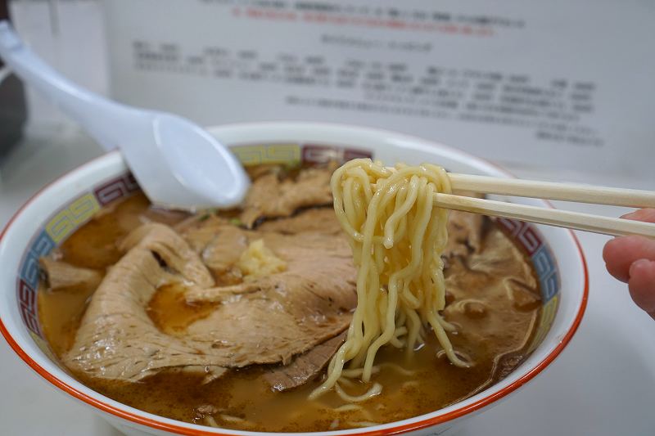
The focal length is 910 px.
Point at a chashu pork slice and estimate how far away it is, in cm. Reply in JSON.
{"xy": [232, 317], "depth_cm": 31.1}
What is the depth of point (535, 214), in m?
0.270
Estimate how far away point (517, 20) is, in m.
0.416
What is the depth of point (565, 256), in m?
0.313
